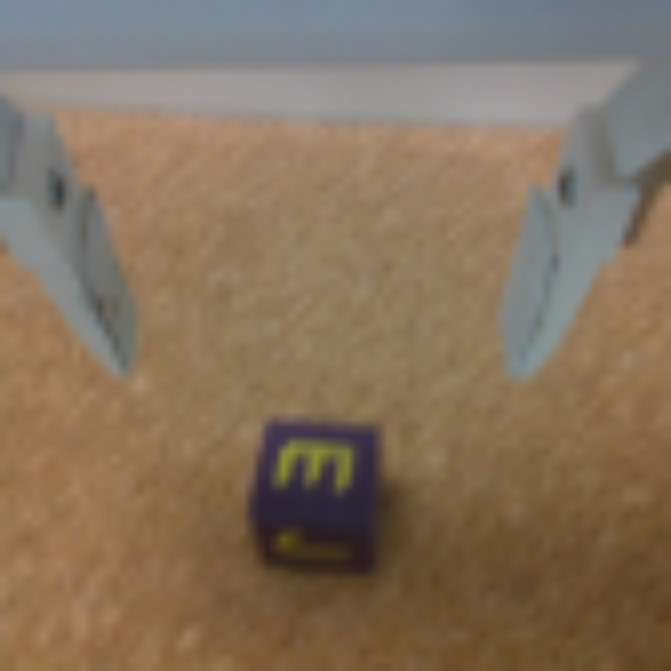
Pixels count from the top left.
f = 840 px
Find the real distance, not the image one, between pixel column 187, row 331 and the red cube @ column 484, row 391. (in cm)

no red cube visible

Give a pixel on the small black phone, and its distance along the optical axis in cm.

small black phone not visible

